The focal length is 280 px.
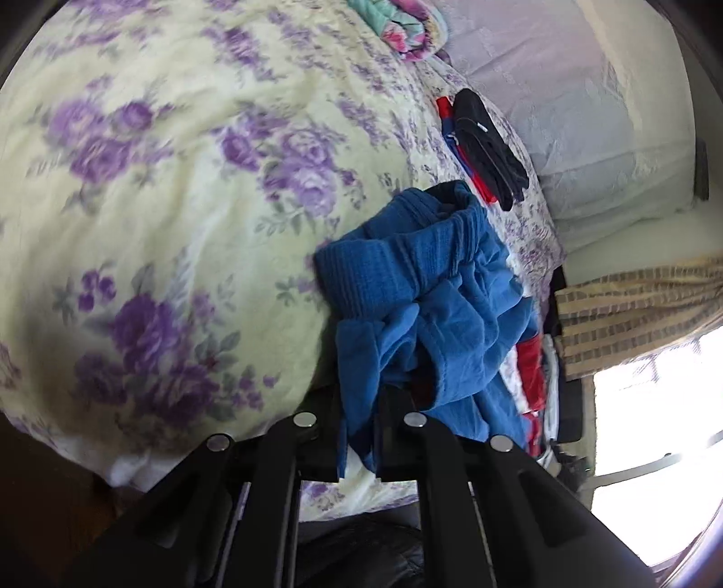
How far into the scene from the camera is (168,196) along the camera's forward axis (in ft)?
0.217

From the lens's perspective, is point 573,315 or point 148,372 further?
point 573,315

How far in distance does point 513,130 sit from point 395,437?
1003mm

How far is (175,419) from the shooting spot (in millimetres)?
62

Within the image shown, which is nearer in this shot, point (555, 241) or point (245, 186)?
point (245, 186)

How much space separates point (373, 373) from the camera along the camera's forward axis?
91 millimetres

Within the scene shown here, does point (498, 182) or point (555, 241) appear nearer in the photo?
point (498, 182)

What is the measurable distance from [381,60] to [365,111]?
186mm

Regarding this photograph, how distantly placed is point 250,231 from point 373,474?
0.462 ft

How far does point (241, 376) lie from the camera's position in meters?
0.079

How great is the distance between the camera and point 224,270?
7.9cm

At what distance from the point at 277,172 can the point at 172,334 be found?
0.240ft

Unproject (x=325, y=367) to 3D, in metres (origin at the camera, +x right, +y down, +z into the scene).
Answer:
(-0.013, 0.027, 0.106)

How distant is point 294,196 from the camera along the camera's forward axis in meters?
0.104

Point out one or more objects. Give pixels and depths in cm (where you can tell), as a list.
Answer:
- striped curtain (633, 308)
- waist (427, 286): 12.0 cm
- rolled floral blanket (406, 27)
- pale headboard cover (587, 113)

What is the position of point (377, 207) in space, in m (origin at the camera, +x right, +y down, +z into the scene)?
(0.011, -0.051, 0.151)

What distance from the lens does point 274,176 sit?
0.326ft

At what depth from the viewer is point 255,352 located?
8.4 cm
